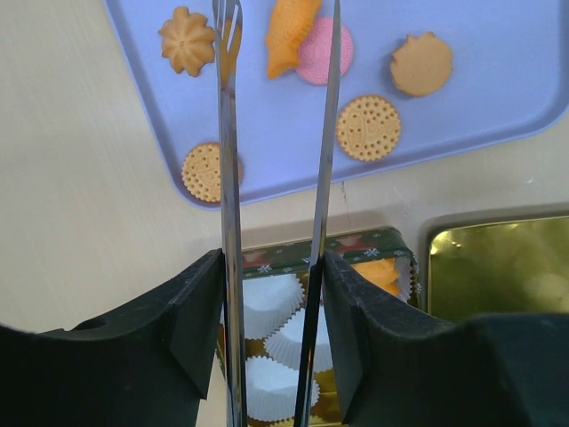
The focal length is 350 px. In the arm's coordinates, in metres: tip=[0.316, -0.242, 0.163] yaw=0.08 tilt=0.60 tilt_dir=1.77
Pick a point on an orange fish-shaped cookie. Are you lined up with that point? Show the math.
Orange fish-shaped cookie: at (293, 17)
Spot straight below the gripper: (293, 190)
Error right in the picture ≈ 0.002 m
Error up in the picture ≈ 0.118 m
Picture right, in the arm's axes = (cos(yaw), sin(yaw)) = (cos(0.08), sin(0.08)) = (0.997, 0.080)
Picture up, in the arm's axes = (-sin(yaw), cos(yaw)) = (-0.080, 0.997)
Move = error right · picture right + error up · picture up = 0.002 · (0.997, 0.080) + 0.118 · (-0.080, 0.997) = (-0.007, 0.118) m
New position = tip + move = (0.316, -0.242) + (-0.007, 0.118) = (0.309, -0.124) m
Distance to move = √((-0.007)² + 0.118²) = 0.118 m
Lined up (within 0.02 m)? 0.118 ≥ 0.02, so no
